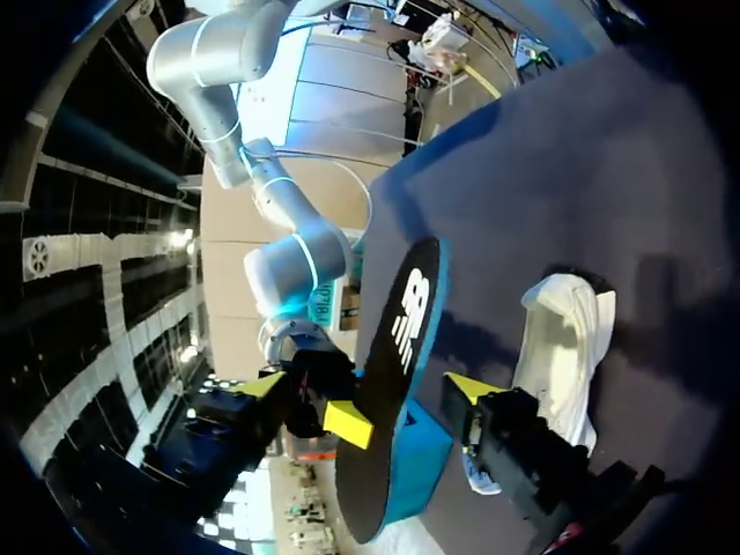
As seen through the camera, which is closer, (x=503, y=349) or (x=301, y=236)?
(x=503, y=349)

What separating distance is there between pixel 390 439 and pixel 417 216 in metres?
0.541

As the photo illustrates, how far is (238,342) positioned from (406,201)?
229.1 cm

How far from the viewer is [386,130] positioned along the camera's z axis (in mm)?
2039

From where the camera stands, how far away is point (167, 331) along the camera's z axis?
17.332 ft

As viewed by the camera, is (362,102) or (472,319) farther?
(362,102)

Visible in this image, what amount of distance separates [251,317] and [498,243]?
2321 millimetres

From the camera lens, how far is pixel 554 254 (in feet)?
0.808

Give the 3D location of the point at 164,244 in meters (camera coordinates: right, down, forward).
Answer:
(-5.635, -1.078, 4.993)

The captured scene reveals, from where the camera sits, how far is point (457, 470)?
35.7 centimetres

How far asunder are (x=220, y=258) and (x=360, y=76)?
2.243m

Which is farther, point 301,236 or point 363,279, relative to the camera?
point 363,279

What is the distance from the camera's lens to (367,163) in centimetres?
201.0

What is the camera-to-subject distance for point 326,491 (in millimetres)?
4814

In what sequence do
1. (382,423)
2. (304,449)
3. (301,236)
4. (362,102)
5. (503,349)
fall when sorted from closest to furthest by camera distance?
(382,423)
(503,349)
(301,236)
(362,102)
(304,449)

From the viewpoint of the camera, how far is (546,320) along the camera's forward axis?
19.5 centimetres

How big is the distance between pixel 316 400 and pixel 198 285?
7.769 meters

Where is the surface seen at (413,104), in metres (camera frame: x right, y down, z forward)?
(0.466, -1.833, 1.989)

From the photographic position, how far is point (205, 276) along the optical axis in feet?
6.312

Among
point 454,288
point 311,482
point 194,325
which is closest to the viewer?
point 454,288

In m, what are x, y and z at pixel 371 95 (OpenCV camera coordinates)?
(0.038, -1.870, 1.908)

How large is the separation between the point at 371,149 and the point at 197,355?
26.135 ft

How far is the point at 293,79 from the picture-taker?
120.6 cm
